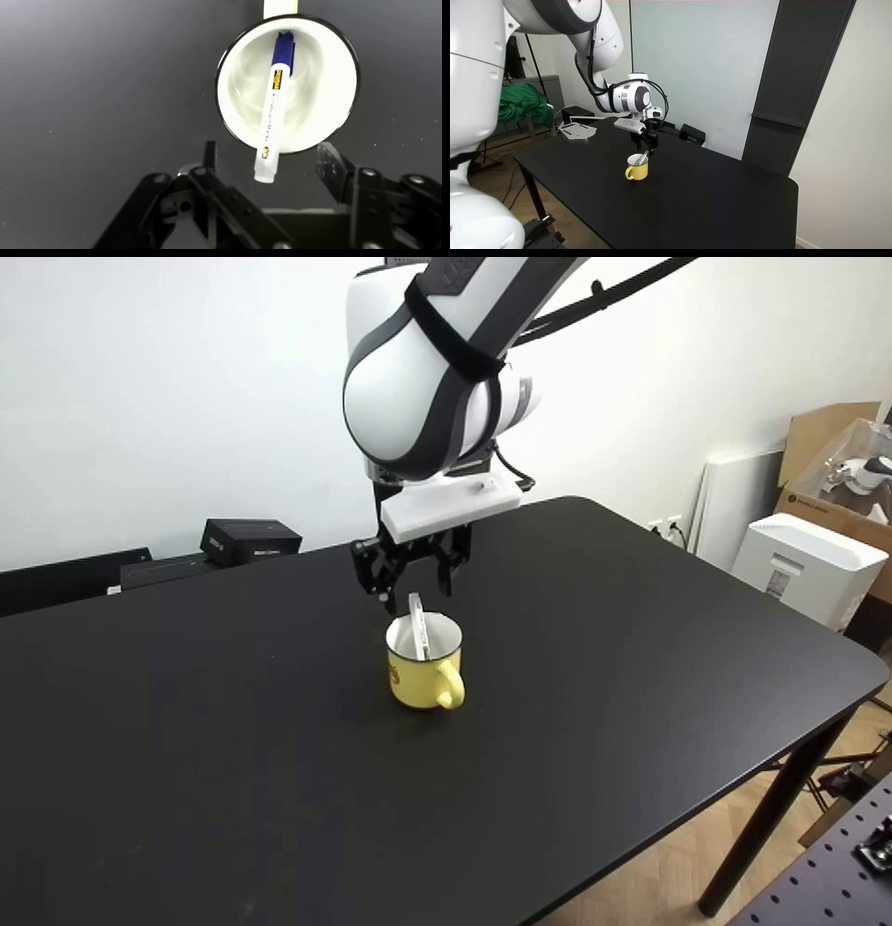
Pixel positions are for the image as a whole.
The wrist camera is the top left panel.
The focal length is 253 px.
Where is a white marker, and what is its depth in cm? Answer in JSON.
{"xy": [274, 103], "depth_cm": 18.7}
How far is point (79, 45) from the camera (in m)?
0.253
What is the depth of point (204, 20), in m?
0.239
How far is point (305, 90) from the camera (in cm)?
22.2
